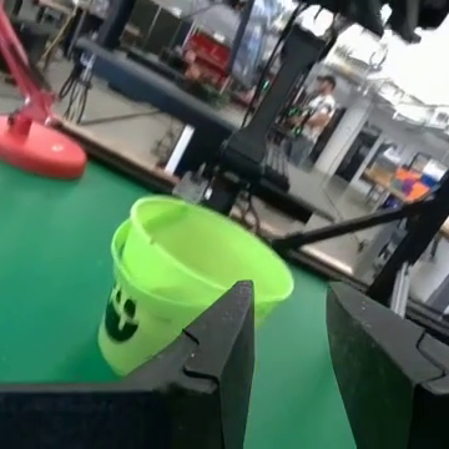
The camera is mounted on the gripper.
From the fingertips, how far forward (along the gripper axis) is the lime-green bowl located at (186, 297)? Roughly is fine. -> 14 centimeters.
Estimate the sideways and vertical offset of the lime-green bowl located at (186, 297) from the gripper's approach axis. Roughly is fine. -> 6 centimeters left, then 8 centimeters down.
